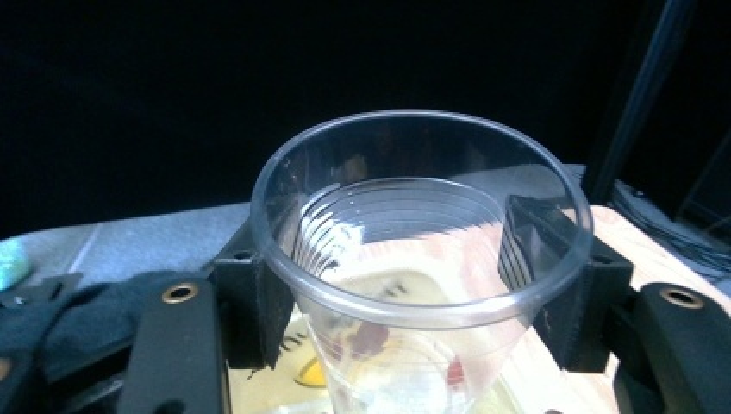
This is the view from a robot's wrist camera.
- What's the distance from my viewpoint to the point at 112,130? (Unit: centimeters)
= 102.6
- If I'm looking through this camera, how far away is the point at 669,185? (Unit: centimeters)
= 126.8
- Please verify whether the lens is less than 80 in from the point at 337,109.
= Yes
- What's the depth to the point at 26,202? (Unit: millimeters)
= 1087
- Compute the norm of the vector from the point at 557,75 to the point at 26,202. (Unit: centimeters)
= 171.1
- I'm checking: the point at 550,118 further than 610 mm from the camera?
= Yes
